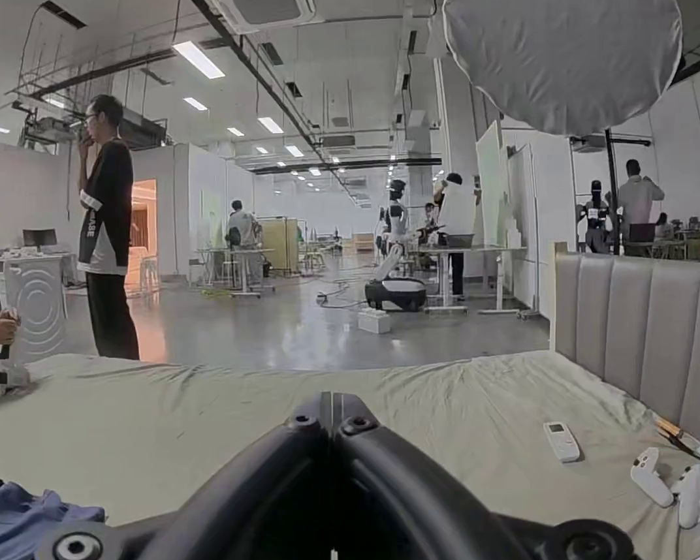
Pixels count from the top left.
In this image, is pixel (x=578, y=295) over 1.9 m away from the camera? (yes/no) No.
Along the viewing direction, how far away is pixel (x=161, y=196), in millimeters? About 6979 mm from the camera.
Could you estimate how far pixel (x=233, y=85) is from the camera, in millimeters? Its depth is about 6986 mm.
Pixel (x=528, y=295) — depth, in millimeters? Its depth is about 3728 mm.
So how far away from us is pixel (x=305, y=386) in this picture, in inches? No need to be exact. 43 in from the camera.
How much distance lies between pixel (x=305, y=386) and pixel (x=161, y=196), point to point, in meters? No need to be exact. Around 7.31 m, point to point.
